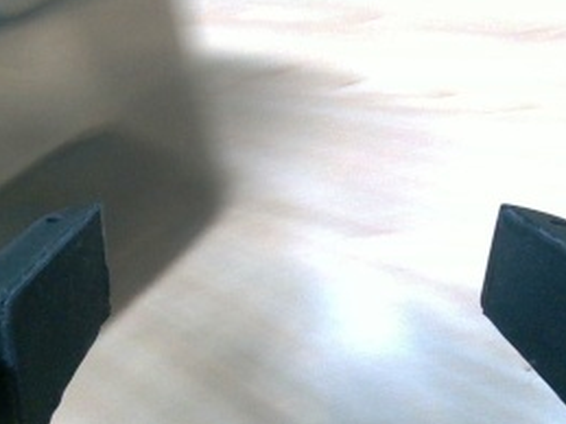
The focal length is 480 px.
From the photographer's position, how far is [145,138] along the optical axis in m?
0.252

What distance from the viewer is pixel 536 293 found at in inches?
3.44

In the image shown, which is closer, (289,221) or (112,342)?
(112,342)

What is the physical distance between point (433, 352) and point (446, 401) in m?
0.015

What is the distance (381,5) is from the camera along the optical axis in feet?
0.999

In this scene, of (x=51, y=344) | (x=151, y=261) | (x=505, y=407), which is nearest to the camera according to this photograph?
(x=51, y=344)

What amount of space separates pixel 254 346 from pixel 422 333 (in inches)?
2.17

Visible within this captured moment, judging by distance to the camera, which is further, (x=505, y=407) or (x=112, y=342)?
(x=112, y=342)

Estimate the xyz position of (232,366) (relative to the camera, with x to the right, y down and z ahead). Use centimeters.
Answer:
(-1.7, 5.2, 15.8)

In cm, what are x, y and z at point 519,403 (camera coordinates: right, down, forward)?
(6.6, 5.4, 13.8)

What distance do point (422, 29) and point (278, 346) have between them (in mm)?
207

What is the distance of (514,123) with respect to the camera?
8.36 inches

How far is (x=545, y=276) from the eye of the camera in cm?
8.5

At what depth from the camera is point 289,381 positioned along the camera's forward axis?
0.152 m

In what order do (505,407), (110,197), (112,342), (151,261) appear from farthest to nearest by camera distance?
(110,197), (151,261), (112,342), (505,407)

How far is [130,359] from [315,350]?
0.217ft

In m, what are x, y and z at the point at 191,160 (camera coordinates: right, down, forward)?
(-0.046, -0.026, 0.234)

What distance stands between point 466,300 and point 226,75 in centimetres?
19.0

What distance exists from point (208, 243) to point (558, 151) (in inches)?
5.73

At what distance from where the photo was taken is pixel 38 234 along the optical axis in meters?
0.080

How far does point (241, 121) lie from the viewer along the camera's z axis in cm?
24.9

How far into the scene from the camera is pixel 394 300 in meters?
0.165

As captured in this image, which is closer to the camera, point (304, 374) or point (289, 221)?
point (304, 374)
